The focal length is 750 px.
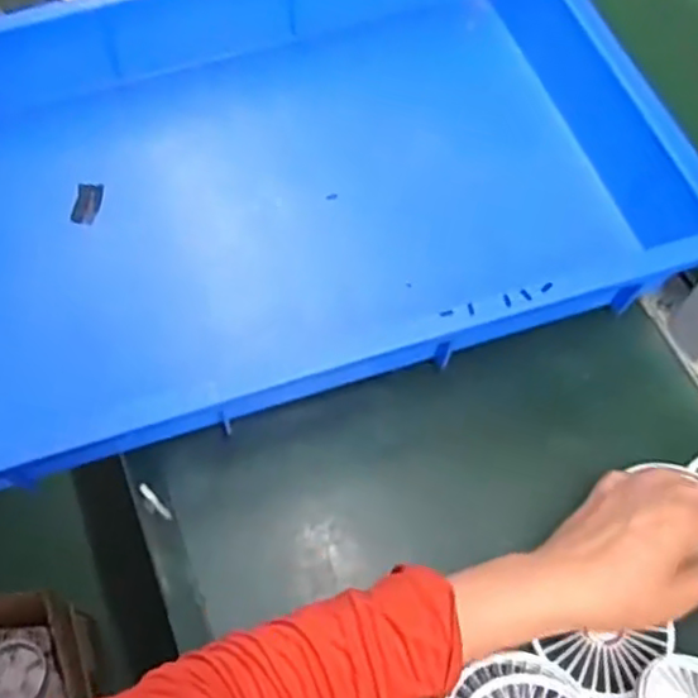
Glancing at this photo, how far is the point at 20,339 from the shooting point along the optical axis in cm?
55.1

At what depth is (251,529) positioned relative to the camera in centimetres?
51.2

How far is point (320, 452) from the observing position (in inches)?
21.47

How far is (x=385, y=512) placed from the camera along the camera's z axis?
548 mm

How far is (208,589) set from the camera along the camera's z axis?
0.479m

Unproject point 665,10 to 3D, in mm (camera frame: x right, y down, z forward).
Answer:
(317, -339, 816)

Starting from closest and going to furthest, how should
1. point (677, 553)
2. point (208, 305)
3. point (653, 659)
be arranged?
1. point (677, 553)
2. point (653, 659)
3. point (208, 305)

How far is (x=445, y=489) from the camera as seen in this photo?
559mm

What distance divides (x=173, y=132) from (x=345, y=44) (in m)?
0.170

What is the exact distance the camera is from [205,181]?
62.1 cm

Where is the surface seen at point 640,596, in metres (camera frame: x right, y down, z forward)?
(0.153, 0.131, 0.403)

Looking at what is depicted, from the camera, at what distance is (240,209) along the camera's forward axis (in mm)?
612

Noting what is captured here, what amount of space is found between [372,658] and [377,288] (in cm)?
28.5

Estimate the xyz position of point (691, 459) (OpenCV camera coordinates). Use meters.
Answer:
(0.232, 0.077, 0.532)

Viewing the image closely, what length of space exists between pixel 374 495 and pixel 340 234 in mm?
205

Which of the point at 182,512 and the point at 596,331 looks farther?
the point at 596,331

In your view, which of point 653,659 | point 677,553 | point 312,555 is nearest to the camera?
point 677,553

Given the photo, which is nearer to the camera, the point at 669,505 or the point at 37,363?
the point at 669,505

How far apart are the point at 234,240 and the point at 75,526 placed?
0.783 meters

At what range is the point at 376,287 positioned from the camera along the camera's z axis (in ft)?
1.911

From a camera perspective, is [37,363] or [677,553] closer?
[677,553]

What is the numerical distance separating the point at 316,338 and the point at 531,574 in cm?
24.1

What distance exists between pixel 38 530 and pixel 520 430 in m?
0.912
